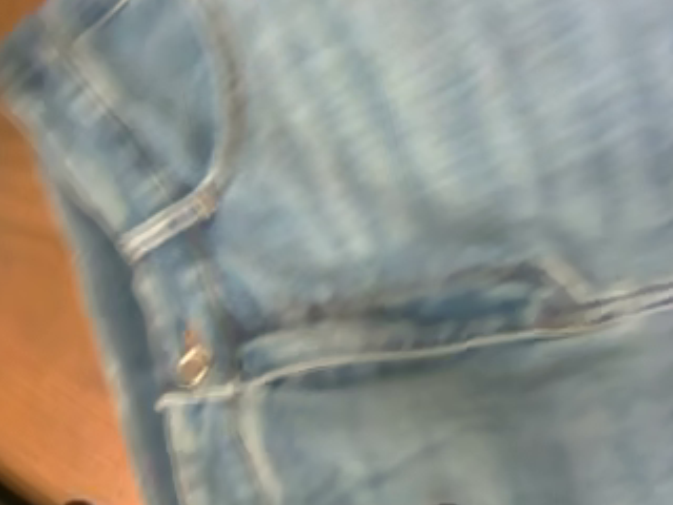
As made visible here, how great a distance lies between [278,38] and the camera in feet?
0.96

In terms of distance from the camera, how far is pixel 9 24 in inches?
13.20

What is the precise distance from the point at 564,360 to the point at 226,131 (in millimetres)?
170

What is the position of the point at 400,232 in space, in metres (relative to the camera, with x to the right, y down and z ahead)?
(0.025, -0.008, 0.286)

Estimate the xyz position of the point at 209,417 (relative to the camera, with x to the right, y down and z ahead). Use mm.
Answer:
(-62, 80, 324)

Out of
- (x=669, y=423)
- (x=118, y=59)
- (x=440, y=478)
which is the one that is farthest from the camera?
(x=118, y=59)

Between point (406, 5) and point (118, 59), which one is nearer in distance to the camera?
point (406, 5)

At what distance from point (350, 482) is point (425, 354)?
0.07 meters

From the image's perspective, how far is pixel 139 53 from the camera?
1.030 ft

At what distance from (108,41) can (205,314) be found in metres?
0.14

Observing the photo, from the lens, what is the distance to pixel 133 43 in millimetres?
315

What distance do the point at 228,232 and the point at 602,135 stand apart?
15.7 cm

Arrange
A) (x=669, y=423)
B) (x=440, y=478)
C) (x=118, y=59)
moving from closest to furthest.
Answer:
(x=669, y=423) → (x=440, y=478) → (x=118, y=59)

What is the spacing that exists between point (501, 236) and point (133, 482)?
0.22m

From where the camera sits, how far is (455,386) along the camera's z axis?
0.29 metres

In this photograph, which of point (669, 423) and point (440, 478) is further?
point (440, 478)

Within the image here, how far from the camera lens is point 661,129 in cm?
25.4

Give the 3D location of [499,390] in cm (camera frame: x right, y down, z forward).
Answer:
(6.5, 5.6, 28.0)

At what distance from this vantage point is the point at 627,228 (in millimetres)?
260

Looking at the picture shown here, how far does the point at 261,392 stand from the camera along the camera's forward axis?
0.31m

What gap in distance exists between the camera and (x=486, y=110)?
27.1 cm

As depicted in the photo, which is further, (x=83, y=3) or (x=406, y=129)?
(x=83, y=3)

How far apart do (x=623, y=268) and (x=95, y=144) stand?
23.9 cm
